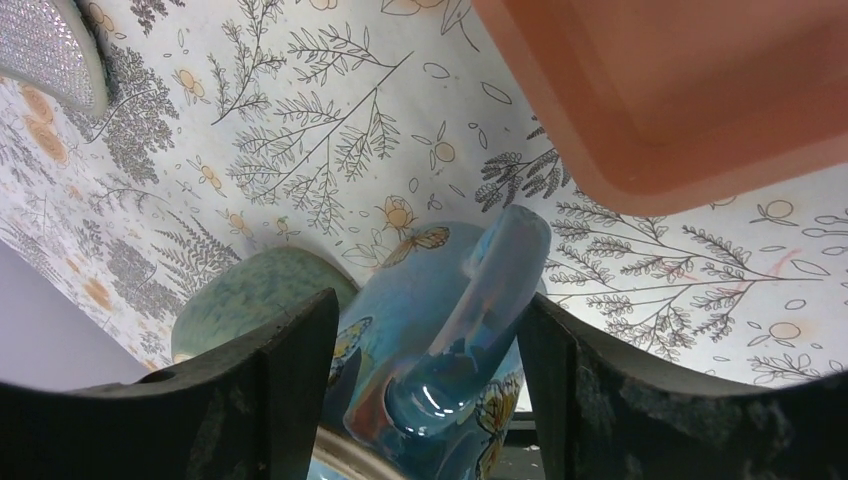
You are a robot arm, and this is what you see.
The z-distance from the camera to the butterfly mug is 111 mm.
